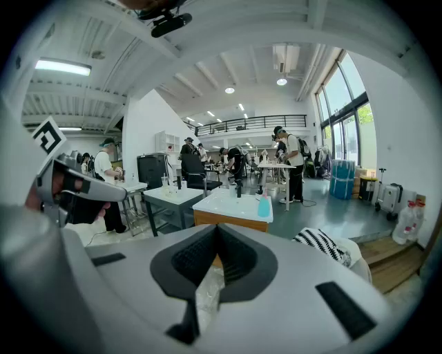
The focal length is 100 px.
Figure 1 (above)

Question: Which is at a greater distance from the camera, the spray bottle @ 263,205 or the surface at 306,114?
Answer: The surface at 306,114.

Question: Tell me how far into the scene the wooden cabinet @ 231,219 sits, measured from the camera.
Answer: 0.70 m.

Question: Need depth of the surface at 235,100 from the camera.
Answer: 5.59 m.

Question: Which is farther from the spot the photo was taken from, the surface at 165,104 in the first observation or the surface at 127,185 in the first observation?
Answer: The surface at 165,104 in the first observation.

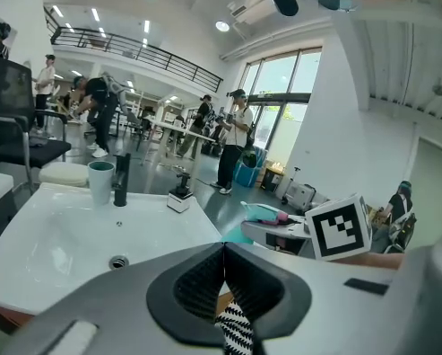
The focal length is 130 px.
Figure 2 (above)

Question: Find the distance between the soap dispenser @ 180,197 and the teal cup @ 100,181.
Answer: 0.25 m.

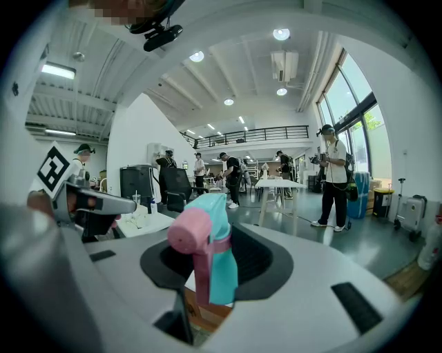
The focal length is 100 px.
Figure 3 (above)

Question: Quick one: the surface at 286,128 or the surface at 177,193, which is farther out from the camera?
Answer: The surface at 286,128.

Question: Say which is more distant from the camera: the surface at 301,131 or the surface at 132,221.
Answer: The surface at 301,131.

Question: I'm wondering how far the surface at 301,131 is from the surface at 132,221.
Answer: 7.20 m.

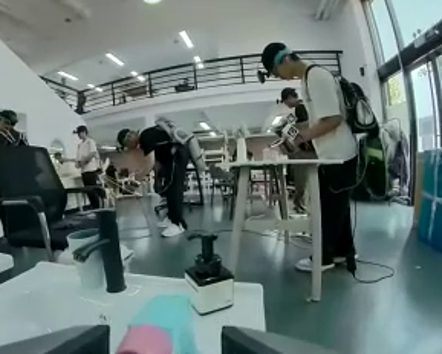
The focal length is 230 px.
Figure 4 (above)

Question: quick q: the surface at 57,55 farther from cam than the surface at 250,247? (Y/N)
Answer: Y.

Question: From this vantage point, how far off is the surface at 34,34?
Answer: 4.98 m.

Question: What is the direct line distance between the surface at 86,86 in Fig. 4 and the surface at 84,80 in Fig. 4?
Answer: 0.18 m.

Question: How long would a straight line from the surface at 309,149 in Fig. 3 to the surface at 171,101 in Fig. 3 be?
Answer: 8.76 m.

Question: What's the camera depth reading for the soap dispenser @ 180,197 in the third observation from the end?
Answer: 0.45 m.

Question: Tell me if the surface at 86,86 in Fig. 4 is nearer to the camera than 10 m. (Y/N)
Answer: Y.

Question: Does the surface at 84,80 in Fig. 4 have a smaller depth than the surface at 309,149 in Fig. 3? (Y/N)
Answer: N.

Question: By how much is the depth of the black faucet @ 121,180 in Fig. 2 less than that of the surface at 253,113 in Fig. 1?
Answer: 5.43 m.

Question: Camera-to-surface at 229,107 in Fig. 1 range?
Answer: 5.96 m.

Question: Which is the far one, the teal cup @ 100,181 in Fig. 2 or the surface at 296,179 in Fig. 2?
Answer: The surface at 296,179 in Fig. 2.

